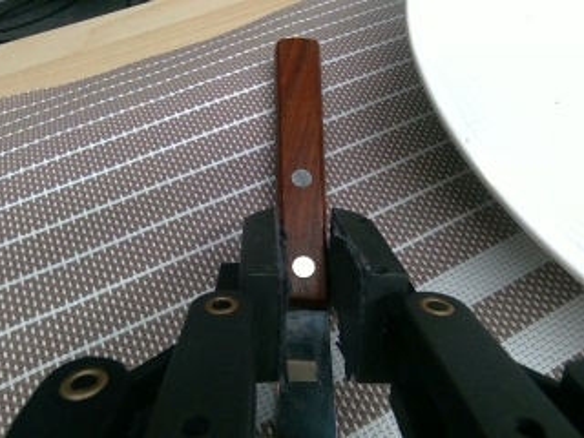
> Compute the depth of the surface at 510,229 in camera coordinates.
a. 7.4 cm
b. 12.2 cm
b
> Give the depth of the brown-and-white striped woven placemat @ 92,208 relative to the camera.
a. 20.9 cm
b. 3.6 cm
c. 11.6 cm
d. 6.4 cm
c
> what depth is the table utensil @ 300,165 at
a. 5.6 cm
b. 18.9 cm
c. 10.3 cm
c
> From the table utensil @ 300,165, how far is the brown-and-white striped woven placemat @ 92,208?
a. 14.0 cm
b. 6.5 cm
b
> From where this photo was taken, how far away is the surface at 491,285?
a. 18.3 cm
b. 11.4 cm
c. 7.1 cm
b
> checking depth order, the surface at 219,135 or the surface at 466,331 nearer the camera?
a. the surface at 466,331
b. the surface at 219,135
a
